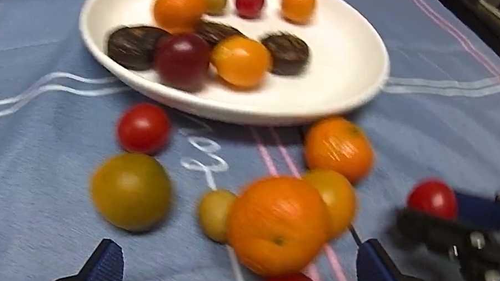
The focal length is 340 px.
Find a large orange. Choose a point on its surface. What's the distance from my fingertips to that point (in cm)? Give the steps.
Where the fingertips would meet: at (237, 243), depth ≈ 13.1 cm
Large orange: at (278, 226), depth ≈ 13.0 cm
Ahead = object depth - fingertip depth = 13.0 - 13.1 = -0.1 cm
Right of the fingertips ≈ 1.6 cm
Down from the fingertips ≈ -0.7 cm
Straight-line distance = sqrt(ahead^2 + right^2 + down^2) = sqrt((-0.1)^2 + 1.6^2 + (-0.7)^2) = 1.7 cm
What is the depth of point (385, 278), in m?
0.090
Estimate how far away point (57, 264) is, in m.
0.147
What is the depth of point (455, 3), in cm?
90.8
